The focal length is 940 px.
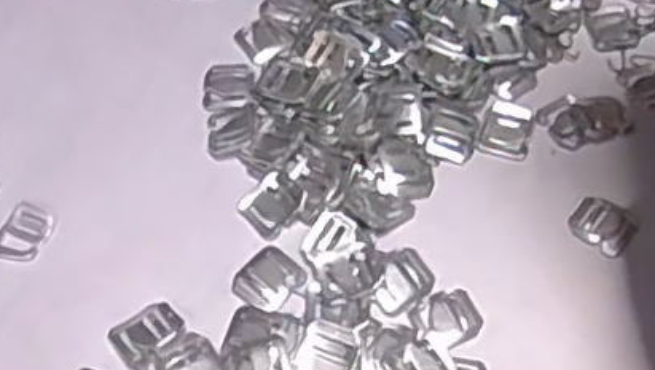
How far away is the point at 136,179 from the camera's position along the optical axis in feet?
1.803

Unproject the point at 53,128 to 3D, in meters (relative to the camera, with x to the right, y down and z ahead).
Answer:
(-0.163, -0.034, 0.567)

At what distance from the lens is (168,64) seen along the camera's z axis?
1.948 ft

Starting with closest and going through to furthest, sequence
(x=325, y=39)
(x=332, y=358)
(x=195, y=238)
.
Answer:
(x=332, y=358) → (x=195, y=238) → (x=325, y=39)

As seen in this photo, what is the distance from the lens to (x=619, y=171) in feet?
1.799

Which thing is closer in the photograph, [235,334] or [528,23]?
[235,334]

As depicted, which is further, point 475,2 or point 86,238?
point 475,2

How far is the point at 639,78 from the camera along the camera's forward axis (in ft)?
1.923

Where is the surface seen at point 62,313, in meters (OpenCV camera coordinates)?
(-0.139, 0.068, 0.502)

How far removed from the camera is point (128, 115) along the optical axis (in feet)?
1.886

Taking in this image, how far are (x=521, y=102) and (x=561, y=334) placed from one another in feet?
0.502

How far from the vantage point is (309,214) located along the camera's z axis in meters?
0.527

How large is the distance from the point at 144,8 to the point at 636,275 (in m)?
0.351

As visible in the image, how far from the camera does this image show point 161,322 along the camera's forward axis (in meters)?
0.496

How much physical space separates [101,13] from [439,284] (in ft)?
0.943

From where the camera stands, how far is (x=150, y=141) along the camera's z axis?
56.4cm

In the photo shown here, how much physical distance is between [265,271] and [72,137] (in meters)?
0.149

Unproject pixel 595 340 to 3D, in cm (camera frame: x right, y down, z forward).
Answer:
(14.1, 8.2, 48.9)

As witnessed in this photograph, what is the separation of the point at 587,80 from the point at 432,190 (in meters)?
0.131

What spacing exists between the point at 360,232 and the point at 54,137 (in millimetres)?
194

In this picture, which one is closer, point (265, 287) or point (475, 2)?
point (265, 287)

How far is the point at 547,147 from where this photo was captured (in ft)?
1.831

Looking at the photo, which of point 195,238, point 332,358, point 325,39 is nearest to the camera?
point 332,358
